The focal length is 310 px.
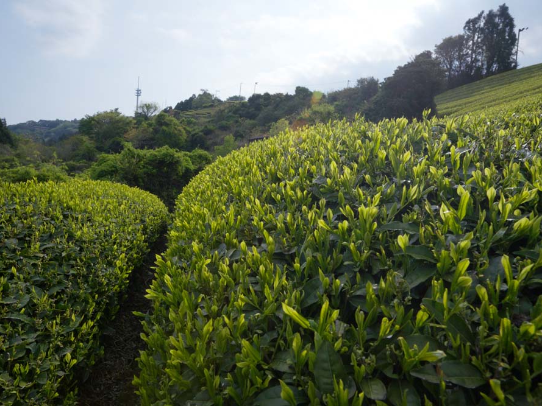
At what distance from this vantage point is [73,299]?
3136mm

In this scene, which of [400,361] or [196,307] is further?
[196,307]

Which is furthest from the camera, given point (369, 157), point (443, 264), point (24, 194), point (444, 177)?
point (24, 194)

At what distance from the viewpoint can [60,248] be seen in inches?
137

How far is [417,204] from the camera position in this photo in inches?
84.0

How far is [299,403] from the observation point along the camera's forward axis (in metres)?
1.25

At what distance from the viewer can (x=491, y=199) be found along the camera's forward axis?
6.11 ft

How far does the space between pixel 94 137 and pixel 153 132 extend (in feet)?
48.0

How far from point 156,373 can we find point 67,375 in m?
1.70

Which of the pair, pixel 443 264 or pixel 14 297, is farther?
pixel 14 297

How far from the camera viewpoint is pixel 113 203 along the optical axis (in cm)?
565

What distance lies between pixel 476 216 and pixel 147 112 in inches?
2554

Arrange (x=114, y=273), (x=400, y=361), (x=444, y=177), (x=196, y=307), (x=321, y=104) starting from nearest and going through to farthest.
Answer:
(x=400, y=361)
(x=196, y=307)
(x=444, y=177)
(x=114, y=273)
(x=321, y=104)

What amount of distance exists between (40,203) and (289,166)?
357cm

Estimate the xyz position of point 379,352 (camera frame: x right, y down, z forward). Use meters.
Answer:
(0.47, 0.65, 1.35)

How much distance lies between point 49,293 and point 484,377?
11.3 ft

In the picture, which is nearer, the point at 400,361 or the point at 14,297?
the point at 400,361

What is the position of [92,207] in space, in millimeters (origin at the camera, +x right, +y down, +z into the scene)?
(-2907, 79, 4949)

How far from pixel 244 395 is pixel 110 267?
3.26 metres

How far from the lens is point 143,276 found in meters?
5.45

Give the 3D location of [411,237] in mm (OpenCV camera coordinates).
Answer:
(854, 207, 1898)

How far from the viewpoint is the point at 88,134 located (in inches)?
1821

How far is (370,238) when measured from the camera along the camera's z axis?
73.7 inches
